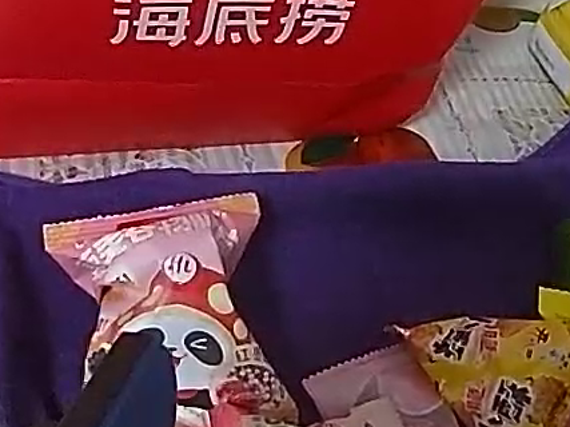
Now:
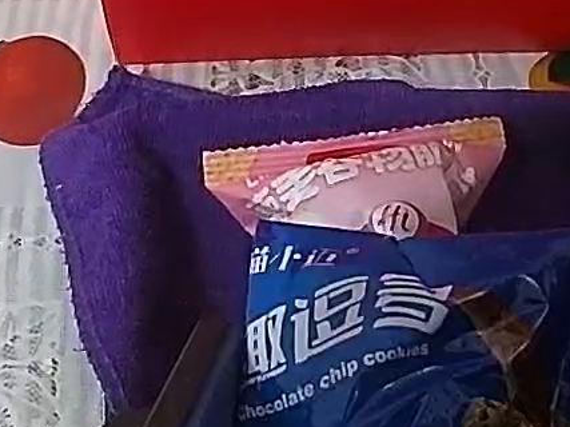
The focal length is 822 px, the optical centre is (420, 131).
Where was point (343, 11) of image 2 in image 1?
[140, 115]
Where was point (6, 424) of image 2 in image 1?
out of view
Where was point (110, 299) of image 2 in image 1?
out of view
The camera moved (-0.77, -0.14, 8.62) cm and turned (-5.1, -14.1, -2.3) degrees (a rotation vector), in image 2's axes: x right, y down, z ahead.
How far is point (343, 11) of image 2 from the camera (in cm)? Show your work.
Match in image 1: (140, 115)
Lens distortion: too large to triangulate
Depth ≈ 27.1 cm
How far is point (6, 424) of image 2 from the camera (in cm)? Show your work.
Match in image 1: out of view, so can't triangulate
Depth ≈ 19.8 cm
